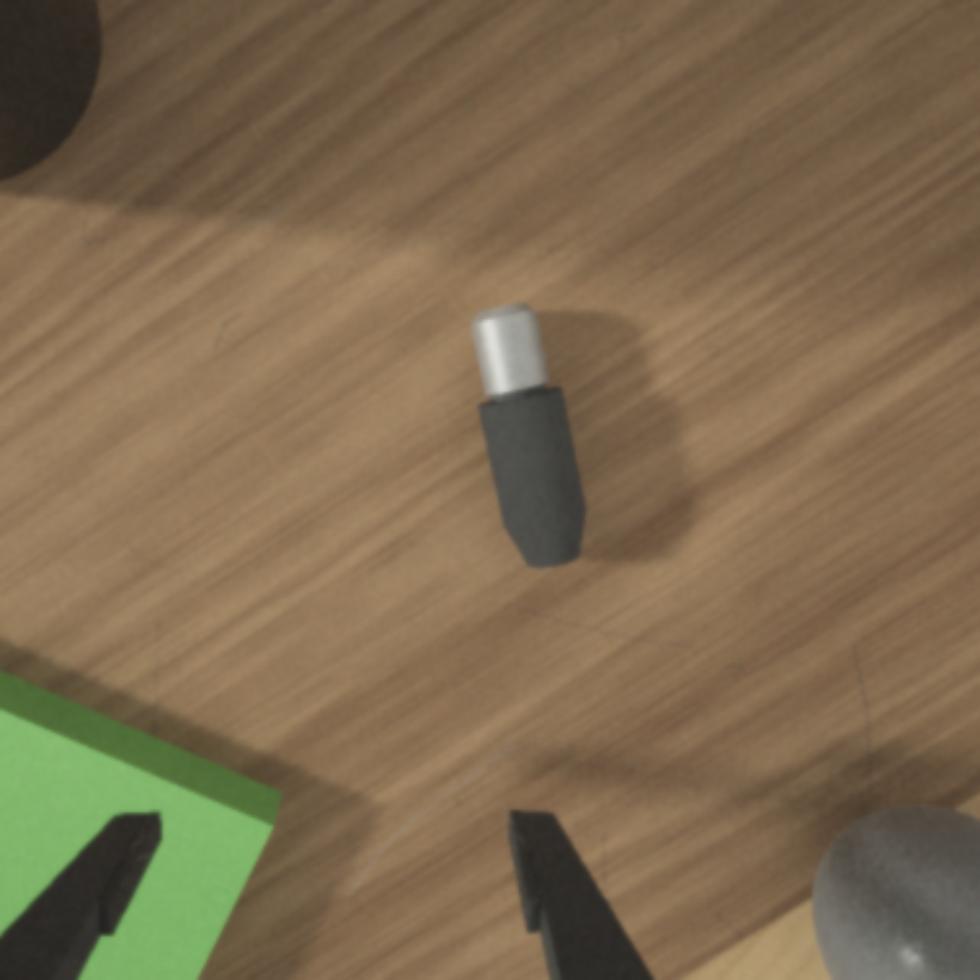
Compute the distance along the gripper's forward axis from the finger tips to the plug at (529, 439). Give it in cm. 1.8
Up or down, and how much, to bring the fingers in line with the ball at (960, 942) in the wrist camera picture in cm? Positive means down. 1.8
how far is the hand from point (847, 643) at the finger tips
Give it in cm. 9.2
